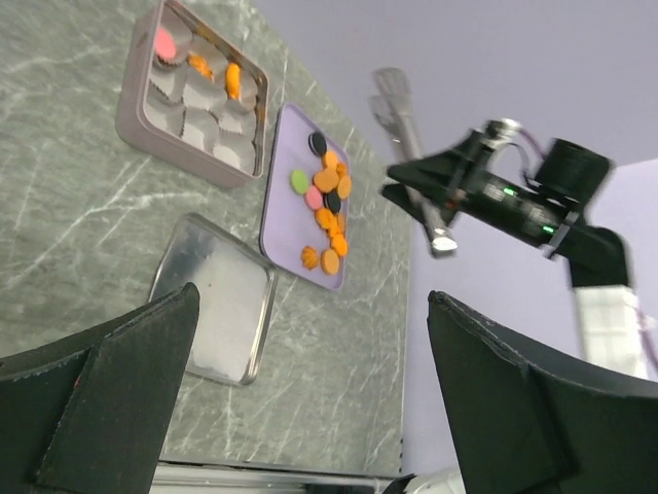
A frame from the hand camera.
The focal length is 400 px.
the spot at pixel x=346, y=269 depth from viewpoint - 81.4 cm.
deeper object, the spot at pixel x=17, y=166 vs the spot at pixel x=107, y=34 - The spot at pixel x=107, y=34.
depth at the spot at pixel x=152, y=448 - 11.2 cm.
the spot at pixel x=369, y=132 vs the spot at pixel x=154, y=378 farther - The spot at pixel x=369, y=132.
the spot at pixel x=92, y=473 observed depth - 8.4 cm.
